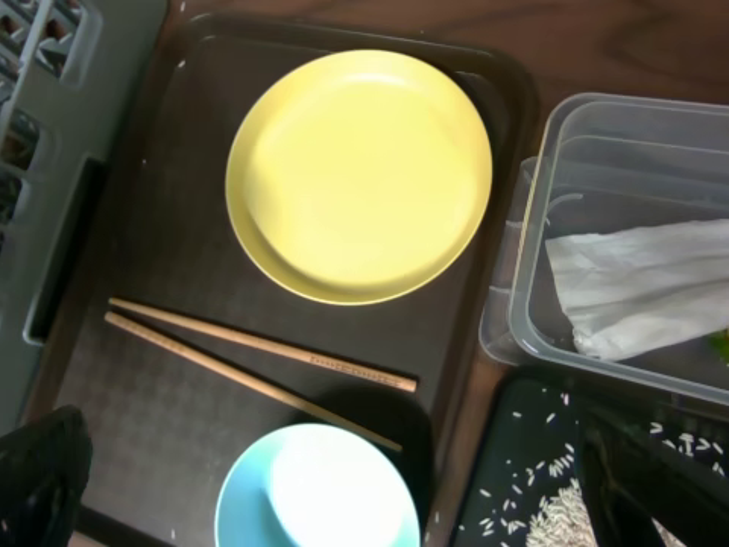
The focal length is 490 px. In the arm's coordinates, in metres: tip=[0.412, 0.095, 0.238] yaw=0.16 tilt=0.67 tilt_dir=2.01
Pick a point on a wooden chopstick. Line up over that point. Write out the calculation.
Wooden chopstick: pixel (386, 379)
Spot straight below the gripper: (404, 400)
Offset right in the image: about -0.012 m
Offset up in the image: about 0.014 m
Image right, in the arm's axes = (cos(yaw), sin(yaw)) = (cos(0.16), sin(0.16)) = (0.987, 0.159)
Image up, in the arm's axes = (-sin(yaw), cos(yaw)) = (-0.159, 0.987)
Move = offset right * image right + offset up * image up = -0.012 * (0.987, 0.159) + 0.014 * (-0.159, 0.987) = (-0.014, 0.012) m
New position = tip + move = (0.412, 0.095) + (-0.014, 0.012) = (0.398, 0.107) m
Length of the move = sqrt((-0.014)^2 + 0.012^2) = 0.018 m
Lined up before moving (within 0.02 m)? 0.018 < 0.02, so yes
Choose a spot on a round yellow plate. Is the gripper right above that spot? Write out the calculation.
Round yellow plate: pixel (359, 167)
Spot straight below the gripper: (404, 400)
Offset right in the image: about -0.029 m
Offset up in the image: about 0.165 m
Image right, in the arm's axes = (cos(yaw), sin(yaw)) = (cos(0.16), sin(0.16)) = (0.987, 0.159)
Image up, in the arm's axes = (-sin(yaw), cos(yaw)) = (-0.159, 0.987)
Move = offset right * image right + offset up * image up = -0.029 * (0.987, 0.159) + 0.165 * (-0.159, 0.987) = (-0.055, 0.158) m
New position = tip + move = (0.412, 0.095) + (-0.055, 0.158) = (0.357, 0.253) m
Length of the move = sqrt((-0.055)^2 + 0.158^2) = 0.167 m
Lined up (within 0.02 m)? 0.167 >= 0.02, so no
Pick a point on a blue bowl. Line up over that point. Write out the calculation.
Blue bowl: pixel (275, 514)
Spot straight below the gripper: (404, 400)
Offset right in the image: about -0.086 m
Offset up in the image: about -0.075 m
Image right, in the arm's axes = (cos(yaw), sin(yaw)) = (cos(0.16), sin(0.16)) = (0.987, 0.159)
Image up, in the arm's axes = (-sin(yaw), cos(yaw)) = (-0.159, 0.987)
Move = offset right * image right + offset up * image up = -0.086 * (0.987, 0.159) + (-0.075) * (-0.159, 0.987) = (-0.073, -0.088) m
New position = tip + move = (0.412, 0.095) + (-0.073, -0.088) = (0.339, 0.007) m
Length of the move = sqrt((-0.073)^2 + (-0.088)^2) = 0.114 m
Lined up before moving (within 0.02 m)? 0.114 >= 0.02, so no
